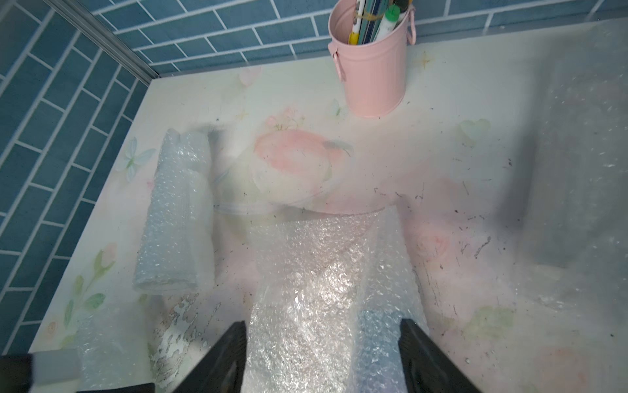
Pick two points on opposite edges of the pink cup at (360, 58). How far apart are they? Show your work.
Real size ≈ 9.3 cm
Opposite edges: (332, 55), (405, 63)
Apparent size = sqrt((405 - 332)^2 + (63 - 55)^2) = 73 px
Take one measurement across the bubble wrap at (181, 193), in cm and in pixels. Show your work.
Real size ≈ 22.6 cm
Opposite edges: (172, 292), (187, 133)
Apparent size = sqrt((187 - 172)^2 + (292 - 133)^2) = 160 px
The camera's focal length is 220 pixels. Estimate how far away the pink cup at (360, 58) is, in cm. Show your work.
Depth = focal length * real size / apparent size = 220 * 9.3 / 73 = 28.0 cm
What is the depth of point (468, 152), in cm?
28.9
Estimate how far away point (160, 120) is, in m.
0.521
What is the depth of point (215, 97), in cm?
48.6
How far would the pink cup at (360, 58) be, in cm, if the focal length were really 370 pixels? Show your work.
Depth = focal length * real size / apparent size = 370 * 9.3 / 73 = 47.1 cm
